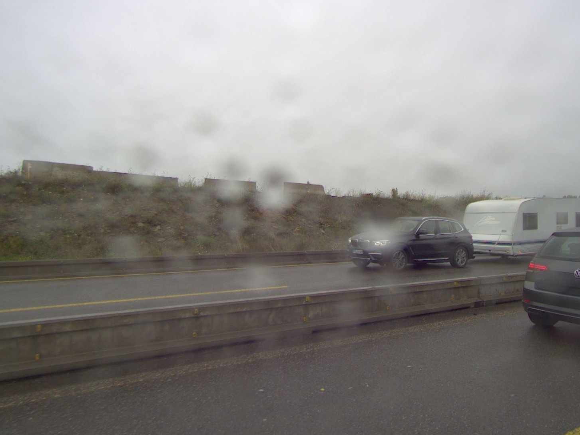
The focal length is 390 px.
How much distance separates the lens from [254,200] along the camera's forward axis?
858 inches

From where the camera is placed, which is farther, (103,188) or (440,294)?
(103,188)

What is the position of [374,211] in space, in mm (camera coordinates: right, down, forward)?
(6109, -411, 28307)

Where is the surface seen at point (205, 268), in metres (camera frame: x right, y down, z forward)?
(-2.56, 1.48, 11.94)

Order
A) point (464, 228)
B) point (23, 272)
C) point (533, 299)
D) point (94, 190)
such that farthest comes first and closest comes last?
point (94, 190)
point (464, 228)
point (23, 272)
point (533, 299)

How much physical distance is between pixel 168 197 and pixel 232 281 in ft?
37.8

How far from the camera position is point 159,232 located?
17.3 m

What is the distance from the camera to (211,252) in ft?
40.3

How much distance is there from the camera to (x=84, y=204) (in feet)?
56.3

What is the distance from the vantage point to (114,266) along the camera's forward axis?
35.6 ft

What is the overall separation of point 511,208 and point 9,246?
18.1 meters

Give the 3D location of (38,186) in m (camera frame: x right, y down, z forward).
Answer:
(-10.74, -1.29, 16.85)

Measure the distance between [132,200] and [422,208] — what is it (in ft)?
72.4

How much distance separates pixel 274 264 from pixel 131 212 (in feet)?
26.8

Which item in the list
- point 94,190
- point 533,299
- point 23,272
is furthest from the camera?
point 94,190

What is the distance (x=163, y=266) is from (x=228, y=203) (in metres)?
9.88

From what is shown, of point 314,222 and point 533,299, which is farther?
point 314,222

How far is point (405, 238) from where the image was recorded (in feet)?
40.2

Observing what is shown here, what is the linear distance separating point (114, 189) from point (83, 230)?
10.2 feet

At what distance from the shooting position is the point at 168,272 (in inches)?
428

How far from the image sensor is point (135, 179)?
19369 millimetres

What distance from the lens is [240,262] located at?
12.7m

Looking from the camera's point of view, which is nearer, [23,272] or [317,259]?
[23,272]
